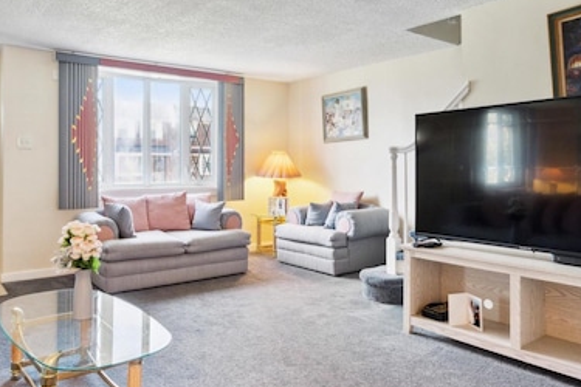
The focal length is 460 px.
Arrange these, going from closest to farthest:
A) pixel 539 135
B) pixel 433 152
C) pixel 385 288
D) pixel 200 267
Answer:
pixel 539 135, pixel 433 152, pixel 385 288, pixel 200 267

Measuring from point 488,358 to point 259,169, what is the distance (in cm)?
394

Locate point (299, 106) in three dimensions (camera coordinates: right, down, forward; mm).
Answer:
(115, -1222, 6407)

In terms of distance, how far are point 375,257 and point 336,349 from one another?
2.30 meters

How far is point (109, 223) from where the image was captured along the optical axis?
4.12 m

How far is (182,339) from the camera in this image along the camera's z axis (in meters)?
2.96

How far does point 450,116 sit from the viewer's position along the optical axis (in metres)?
2.94

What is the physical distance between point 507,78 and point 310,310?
217cm

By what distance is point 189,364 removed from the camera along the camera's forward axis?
2602 millimetres

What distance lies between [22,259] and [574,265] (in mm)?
4526

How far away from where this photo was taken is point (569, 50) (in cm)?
289

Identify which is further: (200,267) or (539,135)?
(200,267)

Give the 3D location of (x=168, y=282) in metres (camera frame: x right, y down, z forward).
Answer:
(-1.14, 0.82, 4.26)

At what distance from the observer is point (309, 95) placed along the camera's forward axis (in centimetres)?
625

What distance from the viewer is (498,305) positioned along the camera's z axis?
304cm

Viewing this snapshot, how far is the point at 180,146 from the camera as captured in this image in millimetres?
5744

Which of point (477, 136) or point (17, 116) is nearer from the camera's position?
point (477, 136)

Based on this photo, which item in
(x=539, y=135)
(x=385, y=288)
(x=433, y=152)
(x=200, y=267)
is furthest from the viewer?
(x=200, y=267)

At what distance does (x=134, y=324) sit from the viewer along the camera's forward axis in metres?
2.32

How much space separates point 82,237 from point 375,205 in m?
3.76

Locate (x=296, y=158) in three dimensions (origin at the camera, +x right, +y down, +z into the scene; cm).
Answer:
(7, -50, 650)

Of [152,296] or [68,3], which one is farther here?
[152,296]

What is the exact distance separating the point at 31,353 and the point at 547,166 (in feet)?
8.66
